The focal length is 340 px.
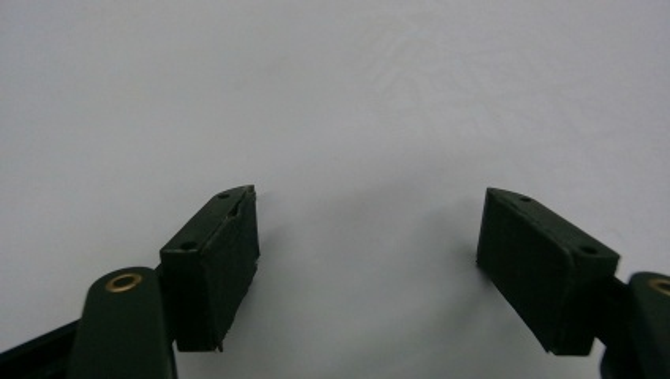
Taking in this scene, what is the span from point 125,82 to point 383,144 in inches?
5.78

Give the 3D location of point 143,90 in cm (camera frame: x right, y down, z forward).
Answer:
(-10.6, -5.5, 18.8)

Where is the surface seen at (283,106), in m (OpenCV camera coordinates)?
(-0.028, -0.045, 0.187)

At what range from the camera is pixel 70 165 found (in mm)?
165

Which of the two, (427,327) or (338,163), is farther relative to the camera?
(338,163)

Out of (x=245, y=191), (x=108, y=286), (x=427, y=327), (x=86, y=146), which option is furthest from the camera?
(x=86, y=146)

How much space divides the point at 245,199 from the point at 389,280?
2.90 inches

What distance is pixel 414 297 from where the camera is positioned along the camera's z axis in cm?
14.3

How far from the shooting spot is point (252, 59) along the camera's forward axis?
0.203 m

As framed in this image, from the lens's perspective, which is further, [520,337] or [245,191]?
[520,337]

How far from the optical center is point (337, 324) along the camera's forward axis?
0.136 metres

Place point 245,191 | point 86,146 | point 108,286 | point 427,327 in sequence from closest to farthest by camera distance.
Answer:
1. point 108,286
2. point 245,191
3. point 427,327
4. point 86,146

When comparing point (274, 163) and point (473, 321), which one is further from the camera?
point (274, 163)

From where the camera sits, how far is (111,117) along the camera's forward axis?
0.179 metres

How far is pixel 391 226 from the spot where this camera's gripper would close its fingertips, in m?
0.049

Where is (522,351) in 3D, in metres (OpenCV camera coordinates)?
(0.074, 0.064, 0.136)

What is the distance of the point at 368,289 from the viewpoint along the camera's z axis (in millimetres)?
143

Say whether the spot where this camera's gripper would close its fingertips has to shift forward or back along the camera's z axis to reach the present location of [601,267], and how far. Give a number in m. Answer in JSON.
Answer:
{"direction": "back", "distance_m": 0.041}

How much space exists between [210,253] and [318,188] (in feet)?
0.301

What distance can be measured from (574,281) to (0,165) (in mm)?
228

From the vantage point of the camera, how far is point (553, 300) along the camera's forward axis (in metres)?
0.079

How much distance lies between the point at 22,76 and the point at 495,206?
0.243 metres

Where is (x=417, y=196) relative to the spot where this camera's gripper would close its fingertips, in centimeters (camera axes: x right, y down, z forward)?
(3.0, -0.4, 5.3)

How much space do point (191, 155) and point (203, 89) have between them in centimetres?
4.4

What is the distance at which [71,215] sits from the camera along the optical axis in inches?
6.02

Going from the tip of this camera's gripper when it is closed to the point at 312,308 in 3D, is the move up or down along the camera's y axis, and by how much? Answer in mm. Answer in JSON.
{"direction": "down", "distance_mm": 40}

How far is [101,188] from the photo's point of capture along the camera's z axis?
0.160 meters
